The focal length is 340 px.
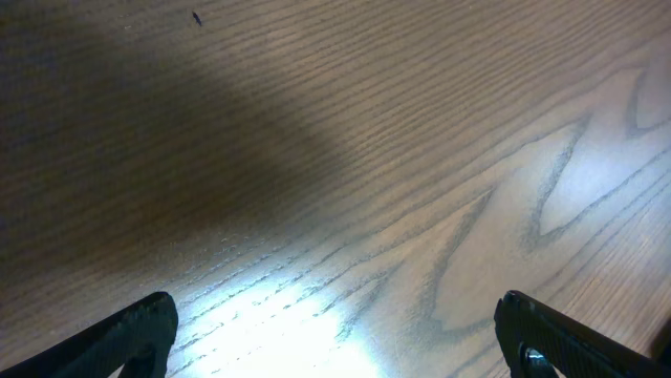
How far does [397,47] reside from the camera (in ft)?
0.594

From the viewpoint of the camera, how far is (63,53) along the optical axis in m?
0.123

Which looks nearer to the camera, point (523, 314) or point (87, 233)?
point (523, 314)

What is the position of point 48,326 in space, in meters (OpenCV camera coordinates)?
(-0.102, 0.048, 0.119)

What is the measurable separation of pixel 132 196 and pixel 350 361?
0.403 ft

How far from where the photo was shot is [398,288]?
178 mm

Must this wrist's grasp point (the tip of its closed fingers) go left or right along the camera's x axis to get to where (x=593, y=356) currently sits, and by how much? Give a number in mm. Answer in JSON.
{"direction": "right", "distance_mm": 48}

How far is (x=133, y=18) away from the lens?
0.132 m

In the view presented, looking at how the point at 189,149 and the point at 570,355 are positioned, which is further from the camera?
the point at 189,149

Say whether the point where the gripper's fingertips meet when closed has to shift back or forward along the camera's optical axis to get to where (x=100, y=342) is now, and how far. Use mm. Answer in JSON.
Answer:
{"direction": "back", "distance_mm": 30}

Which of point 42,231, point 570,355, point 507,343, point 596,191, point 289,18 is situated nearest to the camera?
point 570,355

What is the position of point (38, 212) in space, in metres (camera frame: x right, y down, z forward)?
(-0.106, 0.008, 0.119)

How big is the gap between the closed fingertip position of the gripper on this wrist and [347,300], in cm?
7.3

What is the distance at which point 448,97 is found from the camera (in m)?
0.194

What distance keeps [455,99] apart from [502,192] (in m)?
0.065

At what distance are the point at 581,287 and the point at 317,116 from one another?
22.2cm

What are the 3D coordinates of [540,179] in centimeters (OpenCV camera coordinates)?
(13.3, -0.7, 22.3)

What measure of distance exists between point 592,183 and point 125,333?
0.955ft

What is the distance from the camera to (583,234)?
24.0 cm

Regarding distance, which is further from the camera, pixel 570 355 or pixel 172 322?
pixel 172 322

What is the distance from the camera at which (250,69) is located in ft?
0.492

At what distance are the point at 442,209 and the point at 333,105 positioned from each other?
84 mm

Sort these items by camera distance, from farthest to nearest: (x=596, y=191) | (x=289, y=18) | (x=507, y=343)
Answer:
(x=596, y=191), (x=289, y=18), (x=507, y=343)

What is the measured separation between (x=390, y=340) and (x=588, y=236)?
17.3cm

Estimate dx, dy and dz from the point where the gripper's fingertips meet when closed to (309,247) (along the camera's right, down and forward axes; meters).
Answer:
(-0.012, -0.007, 0.063)

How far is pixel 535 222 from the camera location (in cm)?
22.0

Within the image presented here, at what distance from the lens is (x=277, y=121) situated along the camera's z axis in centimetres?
15.4
